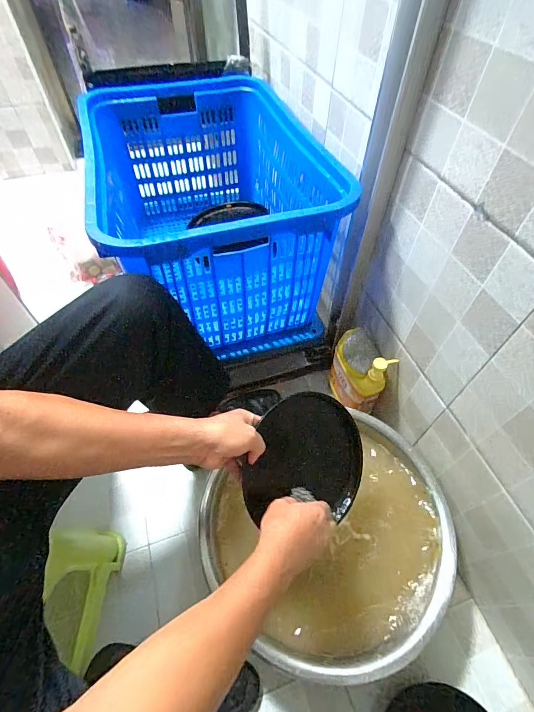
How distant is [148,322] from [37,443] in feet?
0.757

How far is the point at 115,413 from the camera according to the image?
438 mm

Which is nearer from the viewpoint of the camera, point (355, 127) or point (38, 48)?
point (355, 127)

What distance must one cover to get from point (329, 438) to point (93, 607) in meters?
0.504

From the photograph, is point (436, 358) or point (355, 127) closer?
point (436, 358)

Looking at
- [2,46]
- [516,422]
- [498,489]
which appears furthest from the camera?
[2,46]

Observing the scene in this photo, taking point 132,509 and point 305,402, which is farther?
point 132,509

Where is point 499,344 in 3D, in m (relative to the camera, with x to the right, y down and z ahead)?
(0.320, -0.016, 0.489)

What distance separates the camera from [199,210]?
1.163 metres

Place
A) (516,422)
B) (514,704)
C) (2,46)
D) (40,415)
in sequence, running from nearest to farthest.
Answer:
1. (40,415)
2. (516,422)
3. (514,704)
4. (2,46)

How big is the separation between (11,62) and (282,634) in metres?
1.892

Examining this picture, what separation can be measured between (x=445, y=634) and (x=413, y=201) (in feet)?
2.537

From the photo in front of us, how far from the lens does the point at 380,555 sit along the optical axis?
25.84 inches

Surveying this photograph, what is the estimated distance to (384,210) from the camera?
25.69 inches

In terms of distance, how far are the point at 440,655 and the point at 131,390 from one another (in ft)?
2.369

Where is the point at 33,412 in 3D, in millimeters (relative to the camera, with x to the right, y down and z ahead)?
(-252, 61, 383)

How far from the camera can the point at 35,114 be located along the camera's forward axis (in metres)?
1.415

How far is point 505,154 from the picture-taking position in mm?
411

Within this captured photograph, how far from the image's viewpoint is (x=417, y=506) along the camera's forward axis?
2.254 feet

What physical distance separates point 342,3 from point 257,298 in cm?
52.9

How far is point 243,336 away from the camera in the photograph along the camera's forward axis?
84.3 cm

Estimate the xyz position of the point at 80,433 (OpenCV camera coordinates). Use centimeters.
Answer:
(-21.0, 8.7, 39.9)

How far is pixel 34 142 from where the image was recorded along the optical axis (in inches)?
58.75
